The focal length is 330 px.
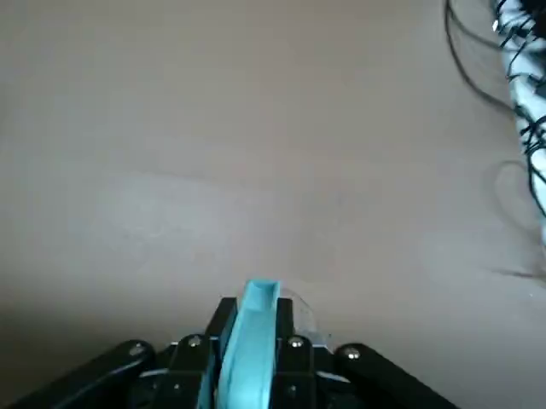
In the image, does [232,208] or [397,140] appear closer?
[232,208]

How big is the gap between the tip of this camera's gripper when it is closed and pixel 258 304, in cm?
0.9

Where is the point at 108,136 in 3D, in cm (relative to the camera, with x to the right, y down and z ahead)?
(-23.6, -10.4, 46.9)

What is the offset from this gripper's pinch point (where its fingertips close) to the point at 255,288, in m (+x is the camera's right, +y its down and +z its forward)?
(-0.002, -0.008, 0.021)

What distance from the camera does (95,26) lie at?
549mm

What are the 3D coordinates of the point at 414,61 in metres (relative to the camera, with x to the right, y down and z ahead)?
(0.248, -0.262, 0.583)

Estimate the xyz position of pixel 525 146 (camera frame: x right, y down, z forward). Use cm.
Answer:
(40.8, -10.3, 53.2)

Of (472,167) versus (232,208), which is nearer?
(232,208)

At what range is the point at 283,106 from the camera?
0.52 metres

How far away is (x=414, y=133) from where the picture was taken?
0.52 meters

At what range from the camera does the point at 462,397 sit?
1.238 ft

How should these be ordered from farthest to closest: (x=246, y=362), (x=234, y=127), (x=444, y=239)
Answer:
1. (x=234, y=127)
2. (x=444, y=239)
3. (x=246, y=362)

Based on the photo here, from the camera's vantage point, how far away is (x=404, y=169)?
1.614 feet

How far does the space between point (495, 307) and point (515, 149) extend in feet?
0.88

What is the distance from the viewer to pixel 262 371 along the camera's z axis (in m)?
0.12

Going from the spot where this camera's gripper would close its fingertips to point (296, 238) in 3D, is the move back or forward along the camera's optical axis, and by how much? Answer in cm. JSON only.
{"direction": "forward", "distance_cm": 27.9}

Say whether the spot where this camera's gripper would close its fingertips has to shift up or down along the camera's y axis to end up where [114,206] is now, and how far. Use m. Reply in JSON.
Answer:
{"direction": "up", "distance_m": 0.054}

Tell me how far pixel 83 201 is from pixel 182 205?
12.9 cm

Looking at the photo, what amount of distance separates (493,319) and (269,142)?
14.94 inches

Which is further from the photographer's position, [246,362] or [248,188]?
[248,188]

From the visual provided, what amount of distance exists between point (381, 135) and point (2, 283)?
540mm

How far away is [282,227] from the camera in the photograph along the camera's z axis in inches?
17.33

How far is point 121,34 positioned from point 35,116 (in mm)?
196

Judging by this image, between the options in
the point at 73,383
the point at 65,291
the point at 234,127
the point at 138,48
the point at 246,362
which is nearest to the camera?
the point at 73,383

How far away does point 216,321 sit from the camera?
127mm

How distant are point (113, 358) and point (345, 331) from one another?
1.113ft

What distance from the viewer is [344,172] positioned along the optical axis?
48.1cm
